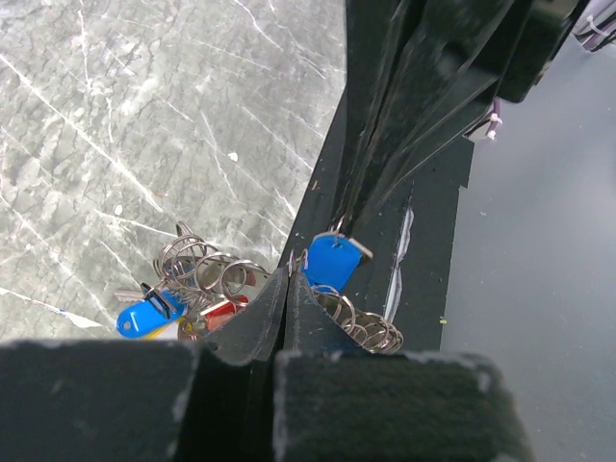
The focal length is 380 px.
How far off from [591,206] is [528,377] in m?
0.237

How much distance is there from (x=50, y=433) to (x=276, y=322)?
64 millimetres

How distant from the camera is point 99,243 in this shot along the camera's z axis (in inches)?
11.14

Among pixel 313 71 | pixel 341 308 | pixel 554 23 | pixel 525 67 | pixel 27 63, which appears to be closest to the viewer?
pixel 554 23

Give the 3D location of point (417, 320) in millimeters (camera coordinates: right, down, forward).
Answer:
(95, 75, 324)

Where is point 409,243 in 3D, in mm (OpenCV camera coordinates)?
(96, 9, 351)

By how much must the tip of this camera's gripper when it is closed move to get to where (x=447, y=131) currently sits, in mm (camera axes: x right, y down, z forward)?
(63, -59, 2)

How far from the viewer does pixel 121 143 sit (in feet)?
1.042

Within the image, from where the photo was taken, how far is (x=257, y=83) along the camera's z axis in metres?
0.380

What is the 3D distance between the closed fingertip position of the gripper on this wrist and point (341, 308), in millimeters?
27

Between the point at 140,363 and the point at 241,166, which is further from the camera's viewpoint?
the point at 241,166

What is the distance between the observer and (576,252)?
15.91 inches

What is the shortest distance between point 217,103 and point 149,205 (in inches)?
4.81

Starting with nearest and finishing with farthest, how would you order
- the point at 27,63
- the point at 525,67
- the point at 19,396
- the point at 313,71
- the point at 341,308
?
1. the point at 19,396
2. the point at 525,67
3. the point at 341,308
4. the point at 27,63
5. the point at 313,71

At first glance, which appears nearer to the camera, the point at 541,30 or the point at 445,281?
the point at 541,30

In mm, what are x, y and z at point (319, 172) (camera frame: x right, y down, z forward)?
(12, -58, 362)

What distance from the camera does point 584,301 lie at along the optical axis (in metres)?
0.382

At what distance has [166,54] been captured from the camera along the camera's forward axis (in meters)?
0.364

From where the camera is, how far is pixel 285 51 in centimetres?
40.7

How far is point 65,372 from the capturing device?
3.3 cm

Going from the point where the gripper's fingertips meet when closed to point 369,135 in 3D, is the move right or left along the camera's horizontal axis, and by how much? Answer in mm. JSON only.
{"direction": "right", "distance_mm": 27}

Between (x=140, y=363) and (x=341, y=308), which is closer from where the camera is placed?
(x=140, y=363)

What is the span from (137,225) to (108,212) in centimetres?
2.5

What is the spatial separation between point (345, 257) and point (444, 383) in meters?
0.125

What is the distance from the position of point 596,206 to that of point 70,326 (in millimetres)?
547

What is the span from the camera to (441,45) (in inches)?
3.84

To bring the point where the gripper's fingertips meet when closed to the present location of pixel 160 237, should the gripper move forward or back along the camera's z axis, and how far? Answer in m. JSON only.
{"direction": "forward", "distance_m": 0.148}
